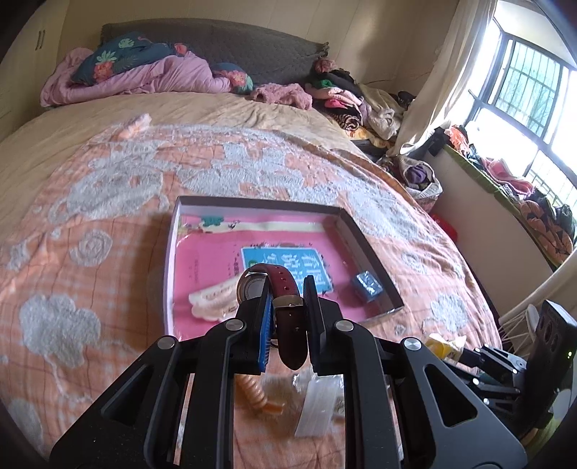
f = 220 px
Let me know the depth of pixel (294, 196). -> The range from the camera to pixel (294, 196) is 18.5 in.
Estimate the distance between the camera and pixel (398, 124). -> Judging by eye, pixel (398, 124) is 58.9 in from the camera.
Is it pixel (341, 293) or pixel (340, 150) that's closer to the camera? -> Between pixel (341, 293) and pixel (340, 150), the one closer to the camera is pixel (341, 293).
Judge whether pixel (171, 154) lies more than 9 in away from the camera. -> yes
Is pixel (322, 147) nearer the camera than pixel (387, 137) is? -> yes
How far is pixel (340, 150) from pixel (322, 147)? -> Pixel (340, 150) and pixel (322, 147) sit about 3.0 in from each other.
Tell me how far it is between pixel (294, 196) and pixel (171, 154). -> distance from pixel (294, 196) to pixel (171, 154) is roughly 12.1 in
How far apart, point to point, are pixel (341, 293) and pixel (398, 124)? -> Going straight from pixel (341, 293) to pixel (398, 124) covers 68.1 in.
